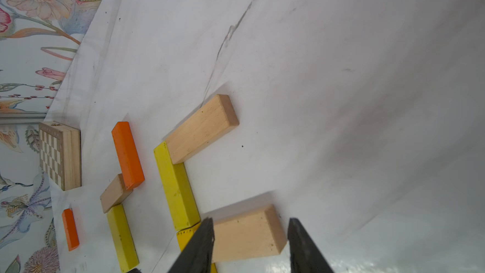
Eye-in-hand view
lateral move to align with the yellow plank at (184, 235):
0.066 m left
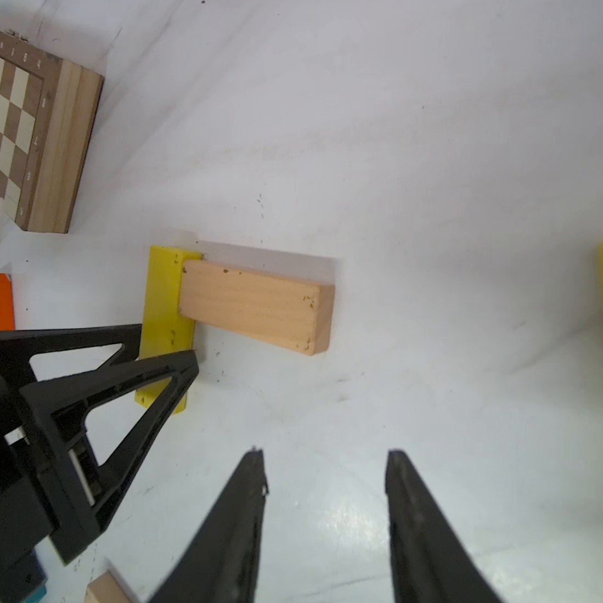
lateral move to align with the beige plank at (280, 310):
0.020 m left
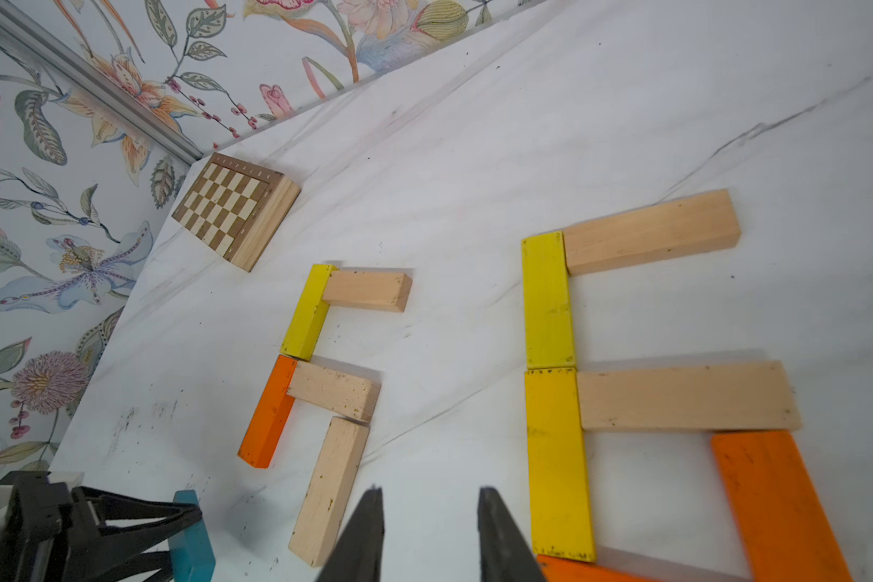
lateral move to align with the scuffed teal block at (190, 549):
0.164 m left
